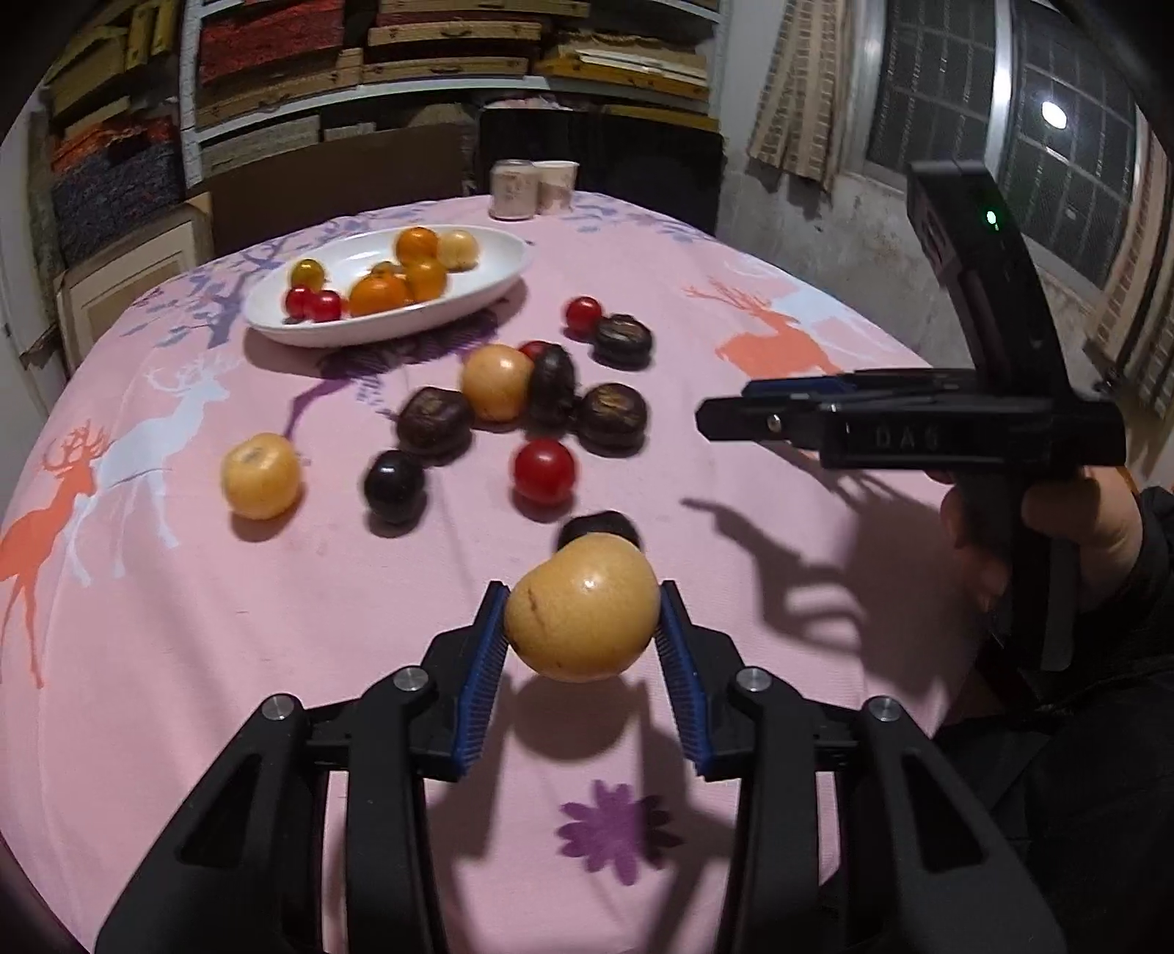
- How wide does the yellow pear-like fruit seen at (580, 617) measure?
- About 38 mm.
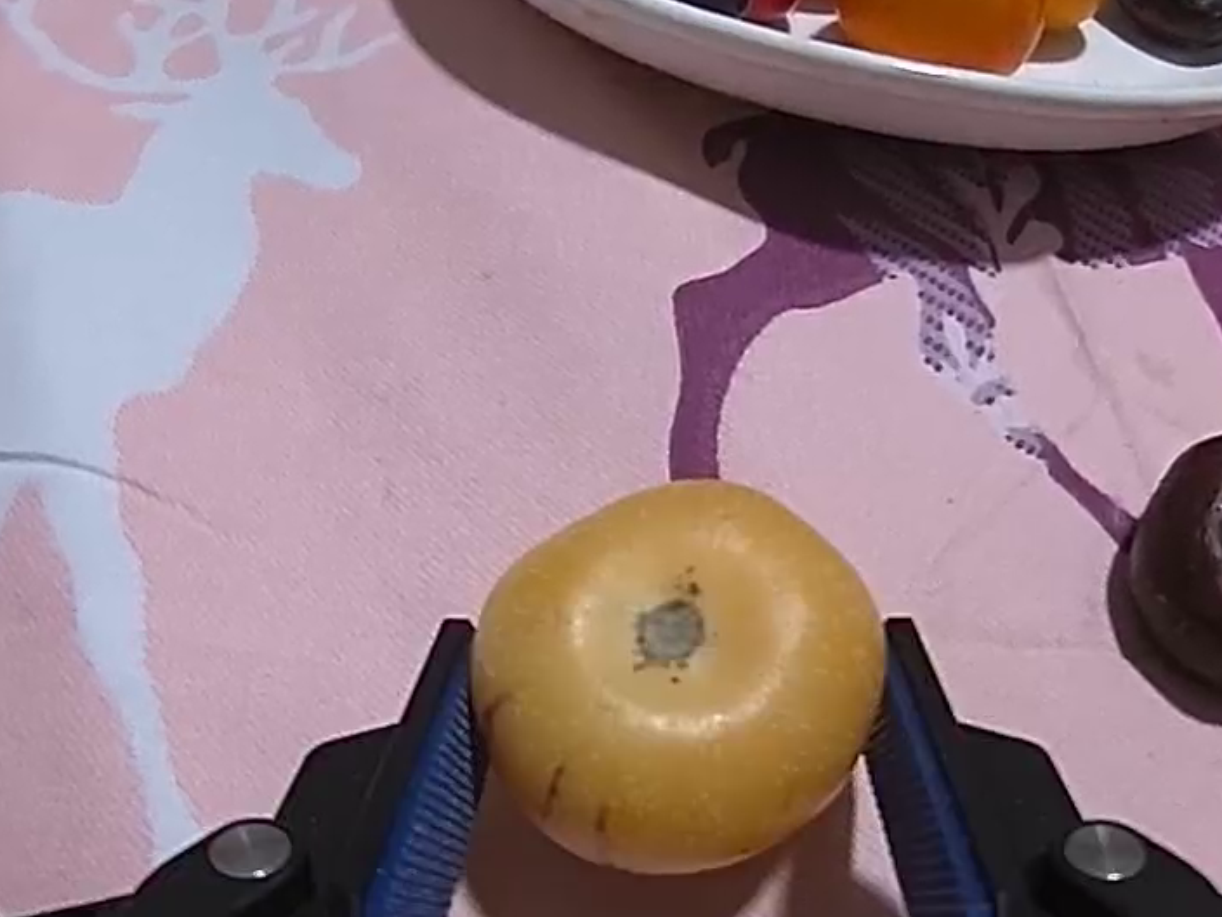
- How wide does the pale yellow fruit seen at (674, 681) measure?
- About 42 mm.
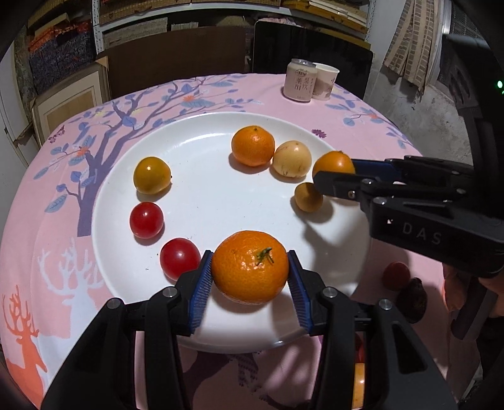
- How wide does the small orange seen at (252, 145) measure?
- About 45 mm.
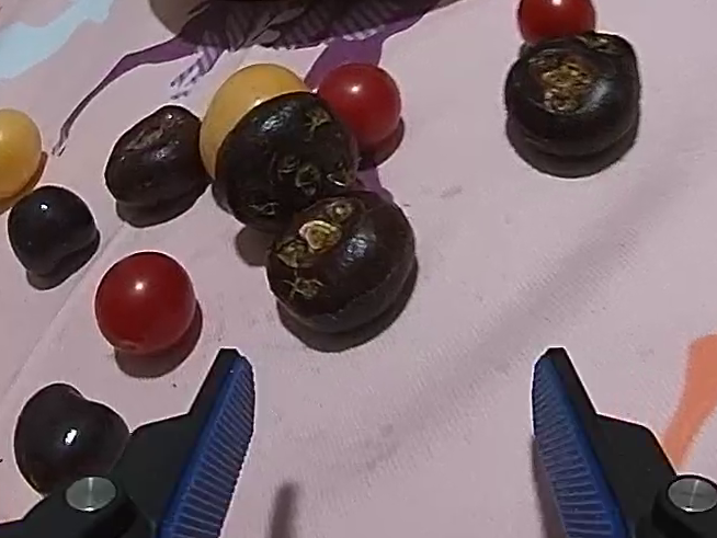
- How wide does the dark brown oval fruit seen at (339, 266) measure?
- About 39 mm.
